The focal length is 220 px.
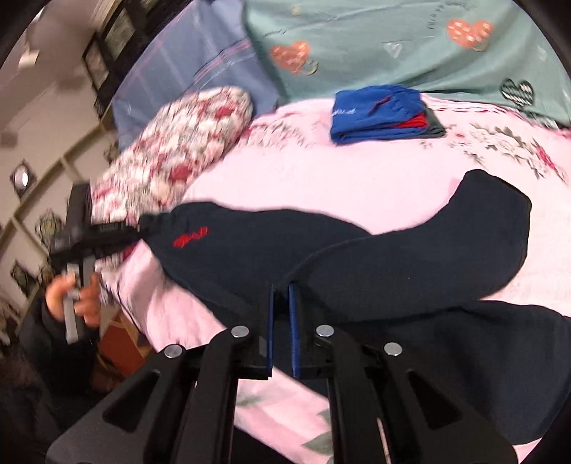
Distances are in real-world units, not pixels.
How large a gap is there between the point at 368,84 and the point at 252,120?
1.448ft

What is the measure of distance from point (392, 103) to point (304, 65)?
0.385 metres

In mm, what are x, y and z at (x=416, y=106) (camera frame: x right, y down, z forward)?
(279, -264, 337)

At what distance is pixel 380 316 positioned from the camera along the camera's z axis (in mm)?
135

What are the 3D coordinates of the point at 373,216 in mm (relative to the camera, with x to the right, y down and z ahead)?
(120, -22, 273)

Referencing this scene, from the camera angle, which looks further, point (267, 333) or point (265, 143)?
point (265, 143)

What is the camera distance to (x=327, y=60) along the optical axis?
1.724 feet

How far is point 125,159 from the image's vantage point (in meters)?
0.682

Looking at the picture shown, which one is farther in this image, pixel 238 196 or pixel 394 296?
pixel 238 196

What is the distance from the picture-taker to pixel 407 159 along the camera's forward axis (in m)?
0.329

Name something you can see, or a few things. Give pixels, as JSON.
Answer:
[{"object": "dark pants", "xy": [357, 257]}]

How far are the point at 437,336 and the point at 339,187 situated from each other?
0.267 metres

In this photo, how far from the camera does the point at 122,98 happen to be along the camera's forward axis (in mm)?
1026

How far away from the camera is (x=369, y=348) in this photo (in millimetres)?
66

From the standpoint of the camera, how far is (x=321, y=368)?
0.207 ft

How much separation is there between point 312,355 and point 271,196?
34.6 centimetres

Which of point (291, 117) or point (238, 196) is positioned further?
point (291, 117)

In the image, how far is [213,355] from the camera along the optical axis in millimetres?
63
